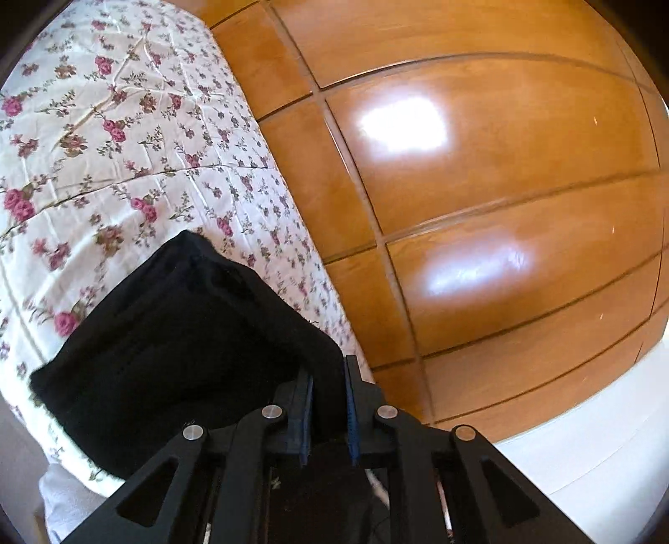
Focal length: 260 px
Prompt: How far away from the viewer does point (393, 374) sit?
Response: Maybe 77.0 centimeters.

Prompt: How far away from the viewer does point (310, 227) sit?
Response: Maybe 58.8 centimeters.

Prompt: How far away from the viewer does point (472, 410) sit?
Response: Maybe 81.8 centimeters.

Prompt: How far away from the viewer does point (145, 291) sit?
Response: Maybe 14.8 centimeters.

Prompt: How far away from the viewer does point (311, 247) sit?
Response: Maybe 54.2 centimeters.

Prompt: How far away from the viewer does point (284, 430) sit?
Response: Maybe 7.3 centimeters.

